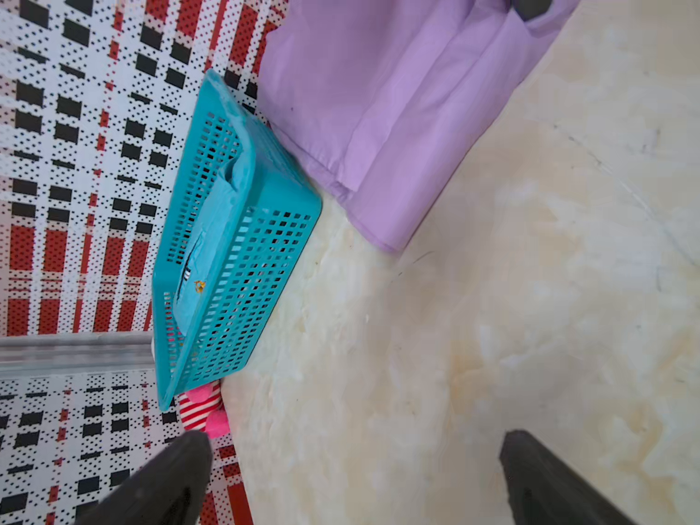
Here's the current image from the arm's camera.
Q1. Moving forward 400mm along where it's aimed, does the hand stay short of the cloth at column 388, row 79?
A1. No

Q2. Give the fingertip-relative position of the basket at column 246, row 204, gripper frame. A rough figure will do.
A2. Seen from the gripper's frame, the fingertips reach the basket by moving 94mm to the left, 14mm up and 215mm forward.

Q3. By how much, and which way, is the cloth at column 388, row 79 off to the side of the gripper? A rough figure will do.
A3. Seen from the wrist camera, the cloth at column 388, row 79 is offset from the fingertips by 33mm to the right.

